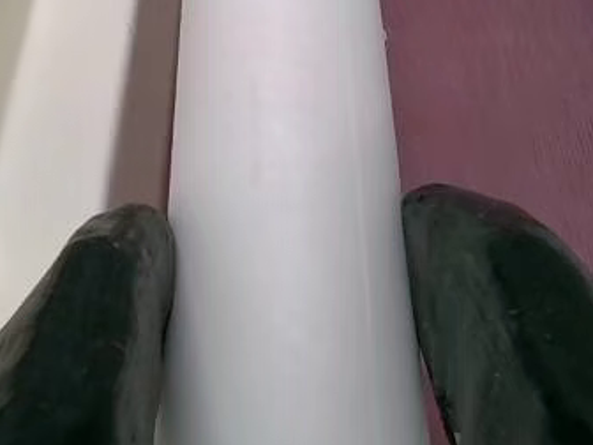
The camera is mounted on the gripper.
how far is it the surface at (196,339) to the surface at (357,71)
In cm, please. 4.9 cm
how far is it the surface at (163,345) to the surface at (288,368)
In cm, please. 1.7 cm
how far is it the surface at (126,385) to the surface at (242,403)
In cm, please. 2.2 cm
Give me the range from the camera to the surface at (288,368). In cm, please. 8.7 cm
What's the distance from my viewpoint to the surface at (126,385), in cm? 6.6 cm
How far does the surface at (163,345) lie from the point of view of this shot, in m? 0.093 m
